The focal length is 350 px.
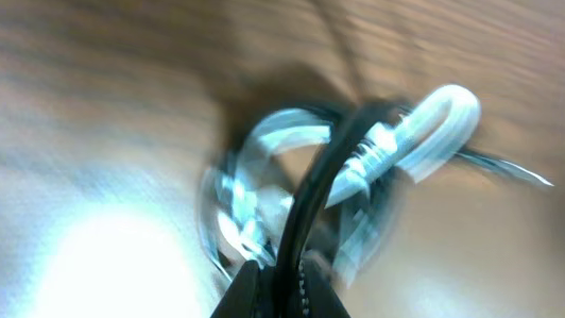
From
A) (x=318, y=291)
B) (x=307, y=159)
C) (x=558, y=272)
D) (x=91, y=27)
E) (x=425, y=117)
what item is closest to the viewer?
(x=318, y=291)

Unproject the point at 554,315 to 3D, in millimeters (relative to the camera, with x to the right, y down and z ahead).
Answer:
(276, 158, 348)

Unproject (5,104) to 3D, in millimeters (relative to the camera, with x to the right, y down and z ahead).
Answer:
(-97, -19, 119)

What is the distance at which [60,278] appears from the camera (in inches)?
5.46

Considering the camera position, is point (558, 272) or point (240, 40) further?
point (558, 272)

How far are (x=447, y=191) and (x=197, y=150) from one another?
17.1 cm

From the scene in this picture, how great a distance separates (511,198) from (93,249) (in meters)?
0.286

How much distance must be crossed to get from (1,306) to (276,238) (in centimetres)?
11.7

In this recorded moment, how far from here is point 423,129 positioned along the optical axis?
0.209m

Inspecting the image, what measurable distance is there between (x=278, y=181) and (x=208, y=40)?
0.073 meters

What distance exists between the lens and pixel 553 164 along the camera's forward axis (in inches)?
11.24

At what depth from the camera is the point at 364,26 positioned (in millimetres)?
176

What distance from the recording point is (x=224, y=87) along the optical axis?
0.496ft

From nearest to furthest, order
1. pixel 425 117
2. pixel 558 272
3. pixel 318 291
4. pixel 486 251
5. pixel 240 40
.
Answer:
1. pixel 318 291
2. pixel 240 40
3. pixel 425 117
4. pixel 486 251
5. pixel 558 272

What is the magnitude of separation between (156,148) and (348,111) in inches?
3.86

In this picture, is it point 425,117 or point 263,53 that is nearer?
point 263,53

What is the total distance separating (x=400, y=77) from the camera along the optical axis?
0.634ft

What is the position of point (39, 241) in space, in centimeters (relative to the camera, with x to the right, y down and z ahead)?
(-9.4, 3.2, 13.3)

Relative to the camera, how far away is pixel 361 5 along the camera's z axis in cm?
17.2

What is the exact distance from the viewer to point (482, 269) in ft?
0.895

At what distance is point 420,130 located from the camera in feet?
0.684

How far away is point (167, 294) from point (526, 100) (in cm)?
26.9
